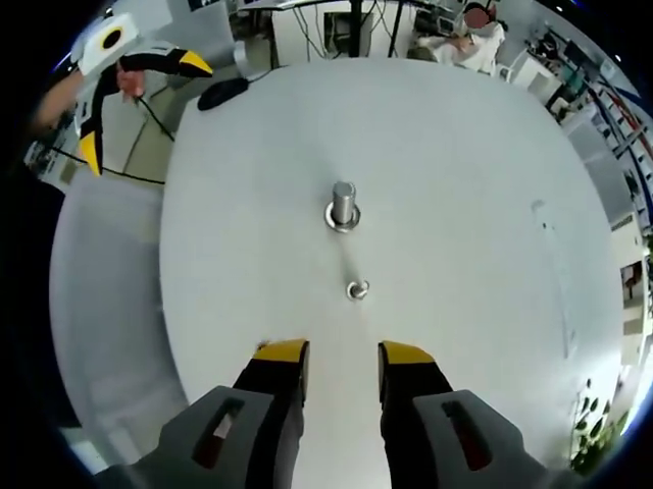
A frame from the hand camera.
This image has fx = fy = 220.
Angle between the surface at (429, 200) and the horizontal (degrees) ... 0
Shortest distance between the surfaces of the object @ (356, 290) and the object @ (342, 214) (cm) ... 4.9
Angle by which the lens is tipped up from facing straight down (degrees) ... 17
